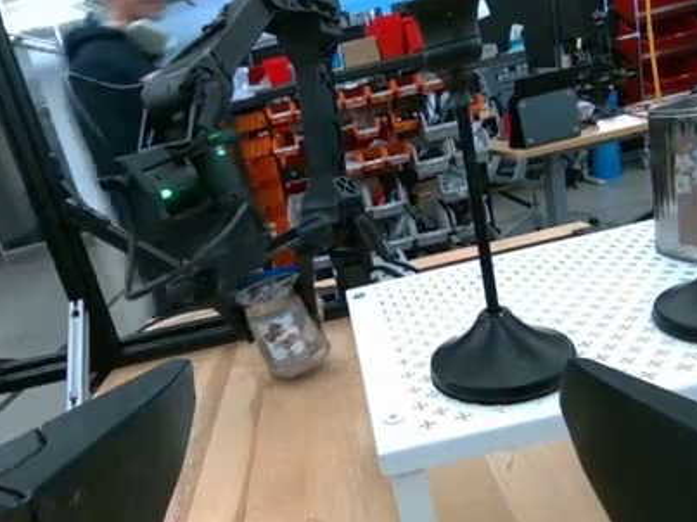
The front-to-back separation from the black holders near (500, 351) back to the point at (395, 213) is 219.9 cm.
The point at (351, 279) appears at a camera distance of 76.0 cm.
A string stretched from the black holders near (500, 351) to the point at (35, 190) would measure 65.2 cm.
